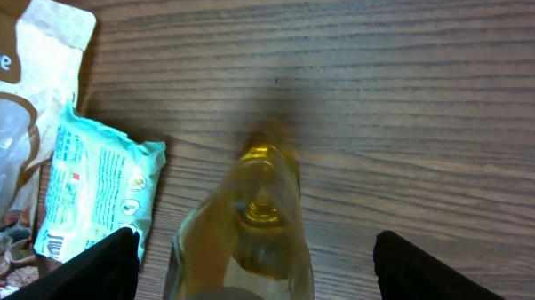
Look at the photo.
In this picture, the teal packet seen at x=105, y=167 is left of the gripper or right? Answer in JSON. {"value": "left"}
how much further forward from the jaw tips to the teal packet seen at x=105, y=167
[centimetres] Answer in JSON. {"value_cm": 8.4}
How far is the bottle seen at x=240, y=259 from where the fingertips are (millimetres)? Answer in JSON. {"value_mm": 25}
